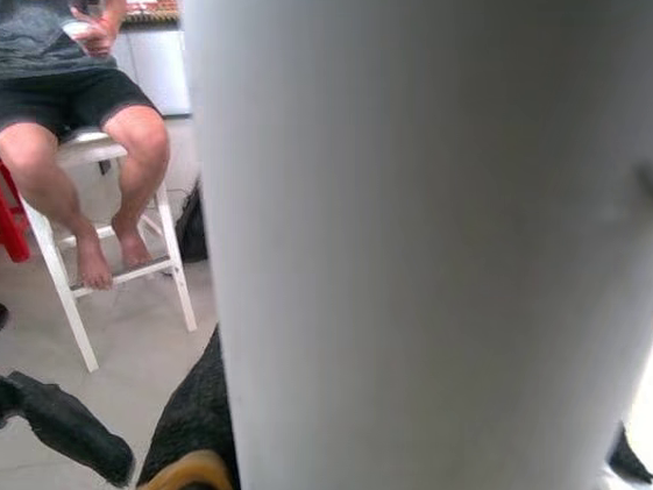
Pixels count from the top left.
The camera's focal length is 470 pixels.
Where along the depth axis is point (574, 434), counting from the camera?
5cm

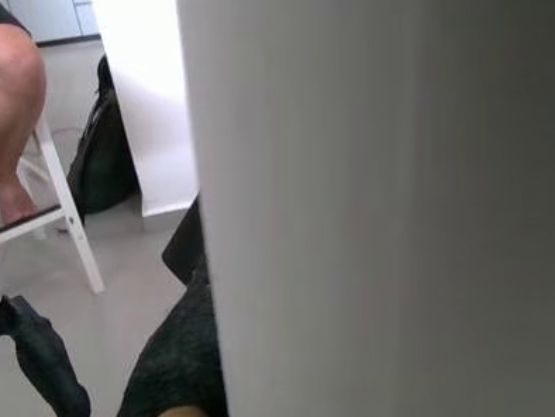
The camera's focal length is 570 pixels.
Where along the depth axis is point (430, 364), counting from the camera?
5cm

